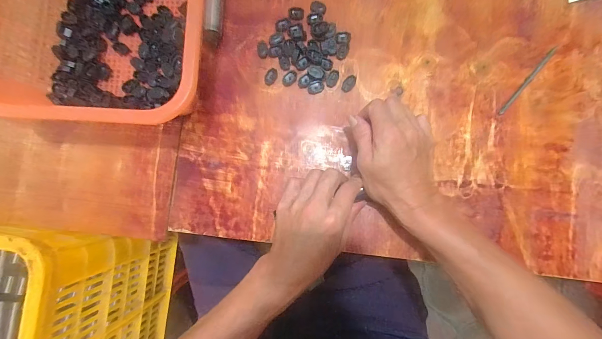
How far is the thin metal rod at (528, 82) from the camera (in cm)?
35.7
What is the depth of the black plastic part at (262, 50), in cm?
38.5
